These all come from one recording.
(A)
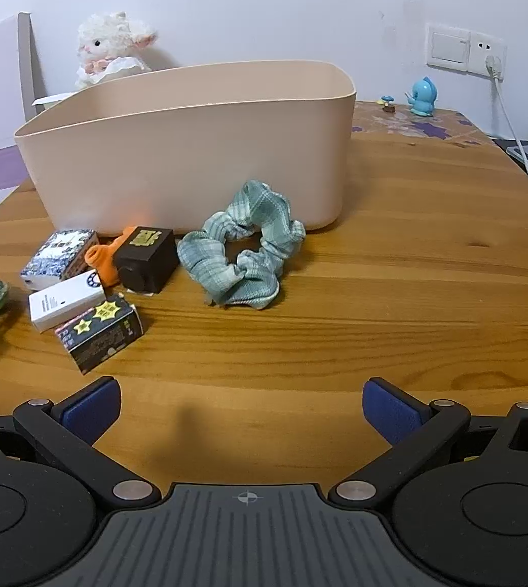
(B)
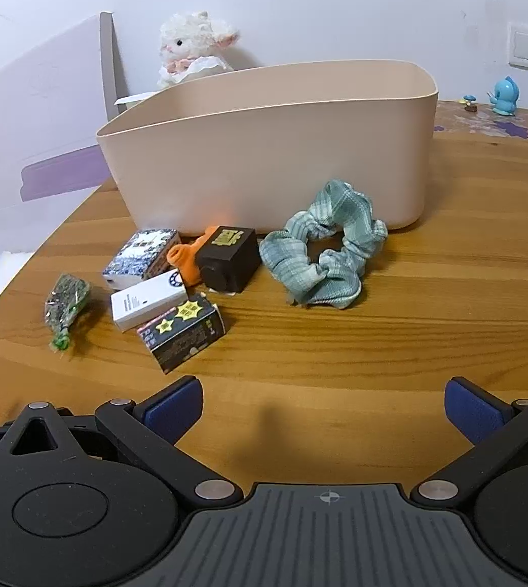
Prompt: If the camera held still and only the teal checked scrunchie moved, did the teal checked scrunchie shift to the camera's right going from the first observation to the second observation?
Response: yes

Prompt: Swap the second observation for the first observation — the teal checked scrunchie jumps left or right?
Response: left

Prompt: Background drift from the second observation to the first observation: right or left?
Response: left

